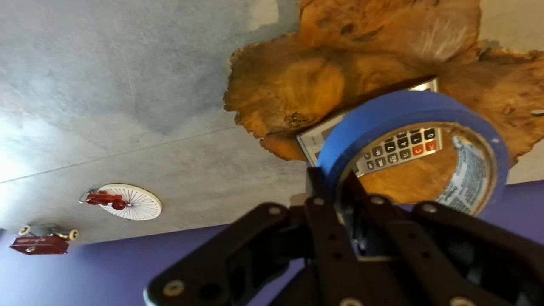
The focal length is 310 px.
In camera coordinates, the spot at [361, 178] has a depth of 15.7 inches.
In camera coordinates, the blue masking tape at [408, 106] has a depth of 5.5 inches.
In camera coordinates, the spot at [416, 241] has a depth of 3.7 inches.
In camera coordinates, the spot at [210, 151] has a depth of 16.7 inches.
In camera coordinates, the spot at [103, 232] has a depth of 24.5 inches.
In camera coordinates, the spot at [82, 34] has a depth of 11.6 inches.
